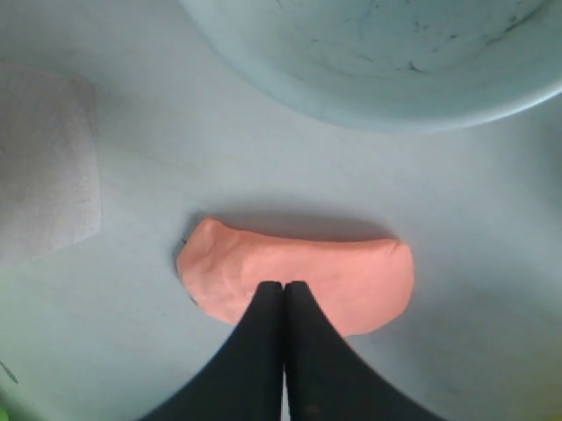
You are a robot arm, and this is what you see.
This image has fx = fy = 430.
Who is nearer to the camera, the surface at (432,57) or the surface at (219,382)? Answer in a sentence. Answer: The surface at (219,382) is nearer the lens.
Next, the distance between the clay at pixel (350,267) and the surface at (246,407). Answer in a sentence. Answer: They're about 98 mm apart.
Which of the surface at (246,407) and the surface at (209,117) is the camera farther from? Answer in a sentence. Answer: That would be the surface at (209,117).
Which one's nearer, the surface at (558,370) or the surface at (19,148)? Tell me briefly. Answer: The surface at (19,148).
